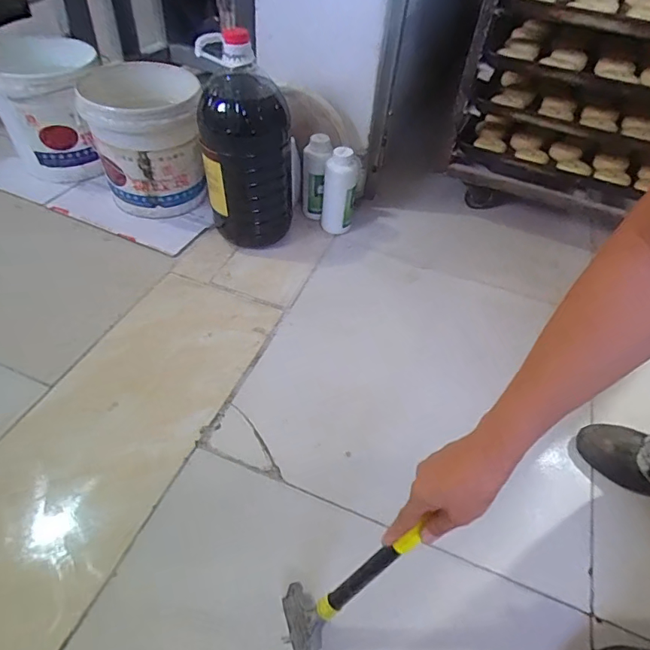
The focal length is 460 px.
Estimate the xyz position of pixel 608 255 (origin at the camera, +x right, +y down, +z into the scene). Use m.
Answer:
(0.206, -0.051, 0.332)

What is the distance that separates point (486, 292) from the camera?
39.39 inches

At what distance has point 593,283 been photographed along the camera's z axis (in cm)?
34.4

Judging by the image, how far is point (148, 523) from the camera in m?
0.633

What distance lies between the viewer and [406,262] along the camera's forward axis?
1071 millimetres

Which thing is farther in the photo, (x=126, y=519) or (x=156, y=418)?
(x=156, y=418)

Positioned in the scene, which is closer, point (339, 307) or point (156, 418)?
point (156, 418)

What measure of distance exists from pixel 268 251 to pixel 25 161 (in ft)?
2.425

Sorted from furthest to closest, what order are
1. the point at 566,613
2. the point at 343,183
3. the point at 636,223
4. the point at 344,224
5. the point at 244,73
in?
1. the point at 344,224
2. the point at 343,183
3. the point at 244,73
4. the point at 566,613
5. the point at 636,223

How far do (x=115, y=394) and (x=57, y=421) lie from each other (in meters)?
0.091

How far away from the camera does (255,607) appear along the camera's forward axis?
58.6 centimetres

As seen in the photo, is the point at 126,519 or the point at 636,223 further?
the point at 126,519

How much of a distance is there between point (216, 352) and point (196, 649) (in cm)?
45.5

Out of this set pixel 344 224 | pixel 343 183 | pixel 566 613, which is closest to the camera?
pixel 566 613

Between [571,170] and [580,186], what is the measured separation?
4.5cm

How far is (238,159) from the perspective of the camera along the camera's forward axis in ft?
2.871

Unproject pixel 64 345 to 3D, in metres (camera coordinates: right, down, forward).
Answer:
(-0.467, 0.037, 0.816)

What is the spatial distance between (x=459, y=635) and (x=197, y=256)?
2.748 ft

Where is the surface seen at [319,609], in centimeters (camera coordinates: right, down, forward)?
(-0.7, 33.1, 53.0)

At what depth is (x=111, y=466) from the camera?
2.205 feet

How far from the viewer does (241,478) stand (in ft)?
2.257

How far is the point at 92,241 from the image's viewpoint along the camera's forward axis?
1.022m

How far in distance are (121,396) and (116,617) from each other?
32.8 cm
